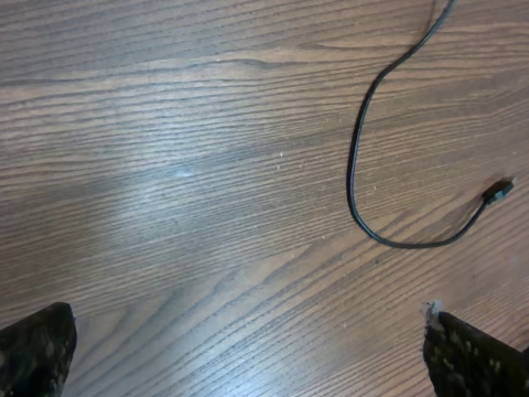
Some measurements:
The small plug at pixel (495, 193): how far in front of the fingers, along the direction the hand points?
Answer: approximately 0.272 m
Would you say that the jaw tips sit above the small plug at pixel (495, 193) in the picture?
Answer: no
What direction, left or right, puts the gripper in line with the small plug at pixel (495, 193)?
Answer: right
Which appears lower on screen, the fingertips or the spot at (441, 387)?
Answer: the spot at (441, 387)
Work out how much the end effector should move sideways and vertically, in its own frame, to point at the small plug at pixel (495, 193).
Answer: right by 0.255 m, down by 0.089 m
